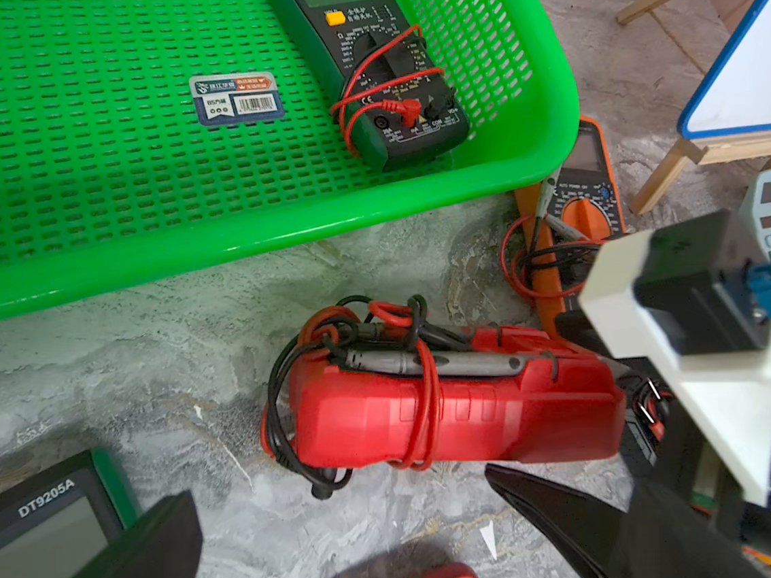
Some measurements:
Q1. How far away along the pointing direction is the basket at (160,250) from the gripper fingertips?
A) 6.2 inches
B) 3.5 inches
A1. B

Q2. Alignment to the green meter at (364,58), two components please: lateral and vertical.
A) right 1.2 inches and up 2.2 inches
B) left 1.2 inches and down 2.2 inches
C) left 1.2 inches and up 2.2 inches
D) right 1.2 inches and down 2.2 inches
A2. C

Q3. how far is the green meter at (364,58) in front of gripper along the direction its pointing
A) 20.7 inches
B) 42.6 inches
C) 10.1 inches
A3. C

Q4. in gripper frame, up/down to the basket at (160,250)?
A4. Up 0.4 inches

Q5. Please say if the basket at (160,250) is on the left or right of the tool.
A) right
B) left
A5. B

